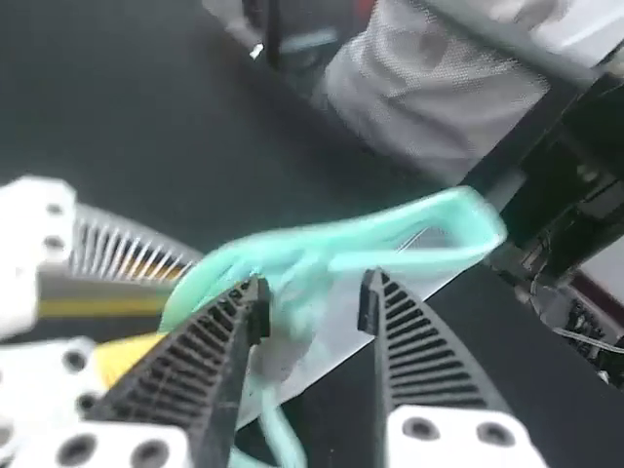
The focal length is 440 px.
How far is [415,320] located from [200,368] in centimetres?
5.2

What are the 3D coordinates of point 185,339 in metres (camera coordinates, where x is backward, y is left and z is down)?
(-0.102, 0.028, 0.026)

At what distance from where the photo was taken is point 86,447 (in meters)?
0.072

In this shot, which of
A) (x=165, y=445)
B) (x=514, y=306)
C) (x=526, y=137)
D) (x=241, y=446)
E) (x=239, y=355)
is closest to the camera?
(x=165, y=445)

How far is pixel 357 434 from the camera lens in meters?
0.331

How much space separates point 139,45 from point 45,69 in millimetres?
128

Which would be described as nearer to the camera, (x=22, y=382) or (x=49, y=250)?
(x=22, y=382)

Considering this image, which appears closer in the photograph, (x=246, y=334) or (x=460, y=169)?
(x=246, y=334)

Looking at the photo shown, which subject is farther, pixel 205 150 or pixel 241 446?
pixel 205 150

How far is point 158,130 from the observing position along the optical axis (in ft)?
1.564

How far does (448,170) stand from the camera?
715mm

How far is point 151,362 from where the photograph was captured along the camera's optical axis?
0.300 ft

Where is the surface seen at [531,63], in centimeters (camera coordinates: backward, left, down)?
(-51.5, -26.1, -19.1)

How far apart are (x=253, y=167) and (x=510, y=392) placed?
1.101ft

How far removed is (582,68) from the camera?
510 millimetres

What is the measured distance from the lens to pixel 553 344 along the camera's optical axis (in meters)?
0.453

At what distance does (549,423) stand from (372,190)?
289 mm

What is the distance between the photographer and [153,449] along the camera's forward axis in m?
0.074

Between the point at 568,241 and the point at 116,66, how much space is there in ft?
5.549

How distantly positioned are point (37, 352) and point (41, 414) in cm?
1.3

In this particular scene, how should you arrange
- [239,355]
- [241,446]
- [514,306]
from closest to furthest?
[239,355] < [241,446] < [514,306]

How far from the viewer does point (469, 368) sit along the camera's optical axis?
9.4cm

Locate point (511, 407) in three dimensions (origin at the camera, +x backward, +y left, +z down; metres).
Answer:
(-0.390, -0.180, 0.157)
